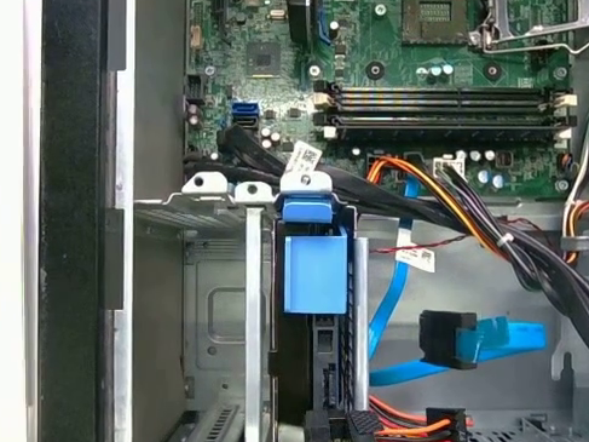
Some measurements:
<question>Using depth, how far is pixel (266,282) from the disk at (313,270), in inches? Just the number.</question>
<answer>0.7</answer>
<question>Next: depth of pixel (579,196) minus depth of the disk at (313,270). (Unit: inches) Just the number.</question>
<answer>5.0</answer>
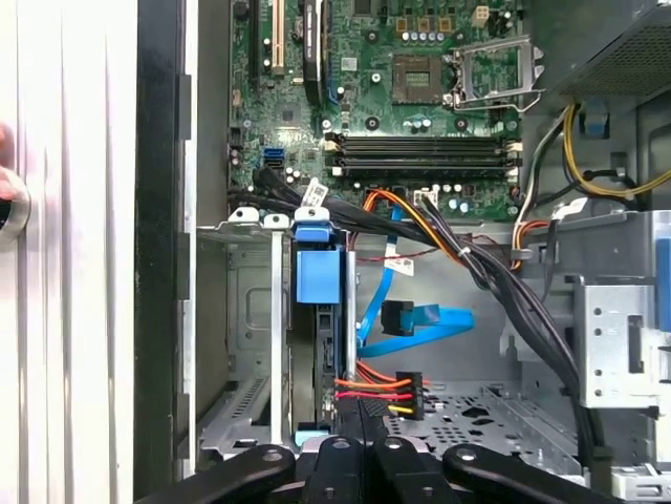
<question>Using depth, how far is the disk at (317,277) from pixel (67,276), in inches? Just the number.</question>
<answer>11.1</answer>
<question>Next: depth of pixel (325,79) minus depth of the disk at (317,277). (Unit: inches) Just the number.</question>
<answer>4.0</answer>
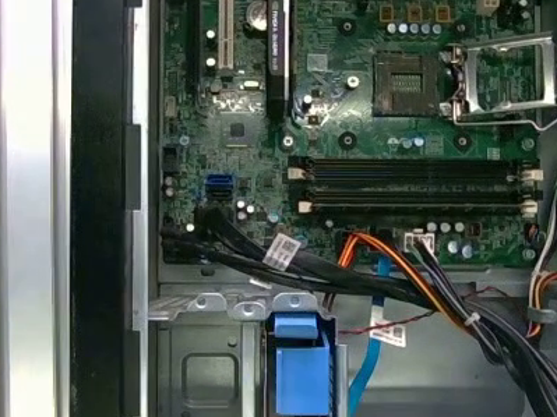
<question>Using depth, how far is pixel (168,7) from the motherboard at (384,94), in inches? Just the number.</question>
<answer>6.0</answer>
